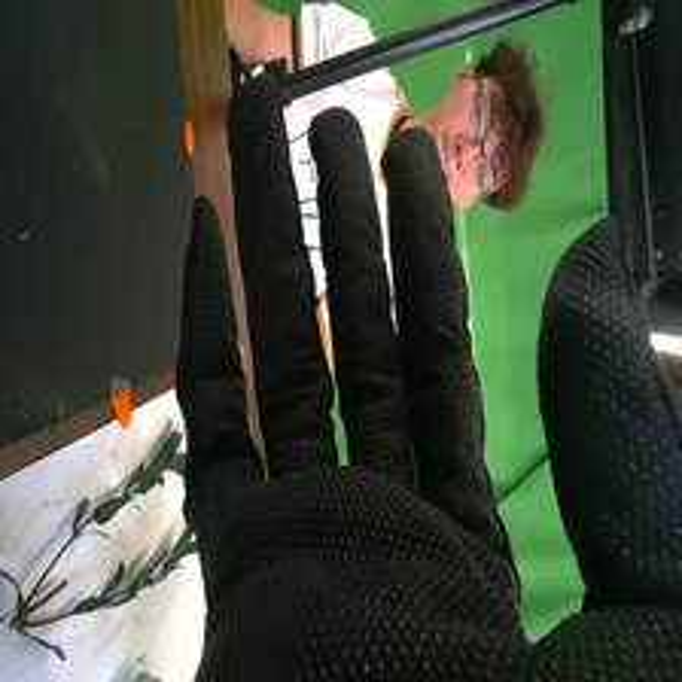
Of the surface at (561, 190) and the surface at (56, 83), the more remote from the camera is the surface at (561, 190).
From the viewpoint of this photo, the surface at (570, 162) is 49.9 inches away.
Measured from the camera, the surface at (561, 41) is 50.1 inches away.
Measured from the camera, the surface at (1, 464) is 5.6 inches away.
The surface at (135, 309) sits 9.0 inches from the camera.
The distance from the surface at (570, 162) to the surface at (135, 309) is 58.0 inches.
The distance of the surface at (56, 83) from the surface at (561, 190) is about 57.8 inches.
